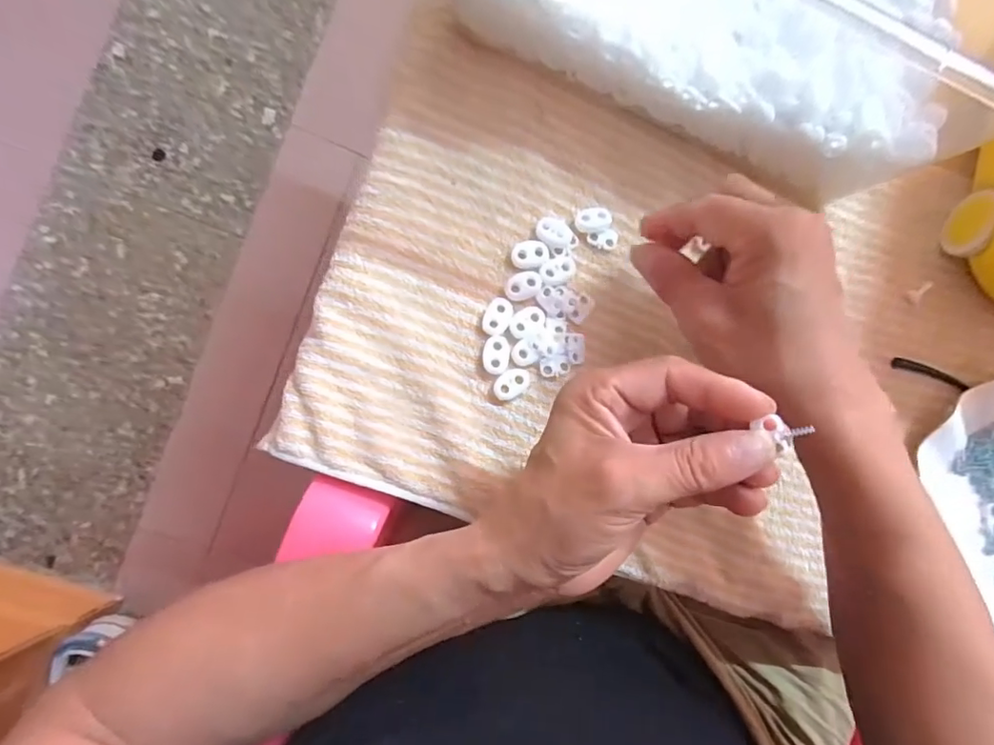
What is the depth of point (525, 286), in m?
0.32
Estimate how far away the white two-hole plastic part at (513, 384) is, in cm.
32.8
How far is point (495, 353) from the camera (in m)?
0.32
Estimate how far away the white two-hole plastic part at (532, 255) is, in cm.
32.7
